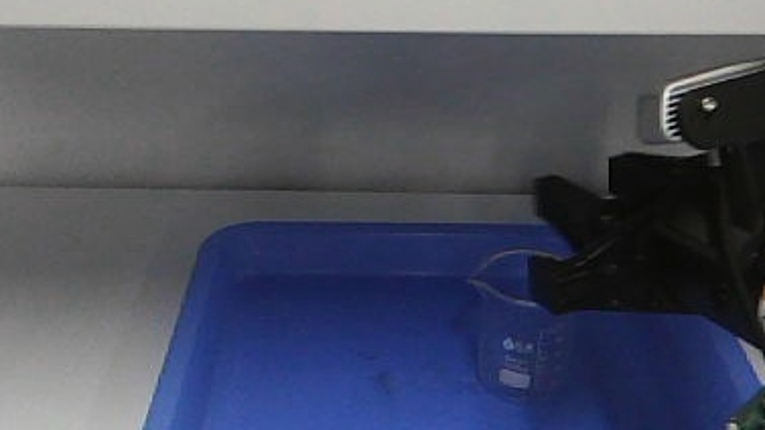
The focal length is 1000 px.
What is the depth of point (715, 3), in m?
0.38
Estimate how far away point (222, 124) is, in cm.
80.2
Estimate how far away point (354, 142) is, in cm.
81.0
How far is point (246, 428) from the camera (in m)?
0.56
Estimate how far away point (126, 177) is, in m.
0.82
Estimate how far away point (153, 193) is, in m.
0.81
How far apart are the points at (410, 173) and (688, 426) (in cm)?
32.8
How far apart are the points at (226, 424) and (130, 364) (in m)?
0.09
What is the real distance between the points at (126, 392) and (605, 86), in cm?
42.5
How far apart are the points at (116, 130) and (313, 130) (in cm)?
15.8
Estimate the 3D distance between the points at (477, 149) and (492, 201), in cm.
4.5
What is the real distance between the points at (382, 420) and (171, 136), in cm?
33.8
